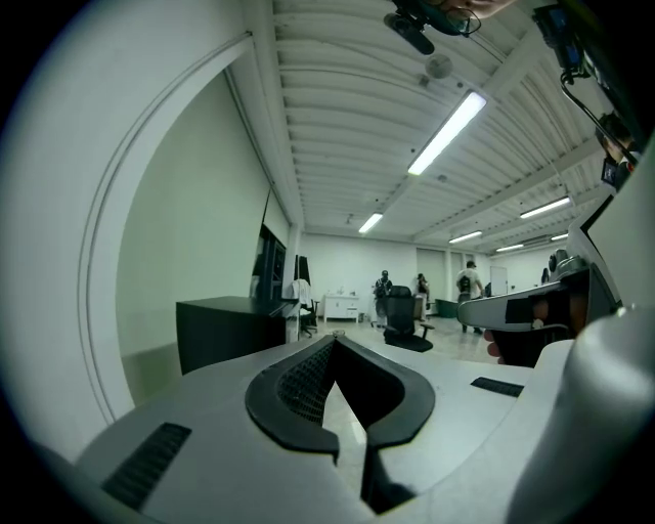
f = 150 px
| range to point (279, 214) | 2.99 metres |
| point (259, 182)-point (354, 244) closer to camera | Point (259, 182) |
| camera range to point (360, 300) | 4.65 metres |
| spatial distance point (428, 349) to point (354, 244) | 3.88 metres |
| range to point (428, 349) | 1.50 metres |
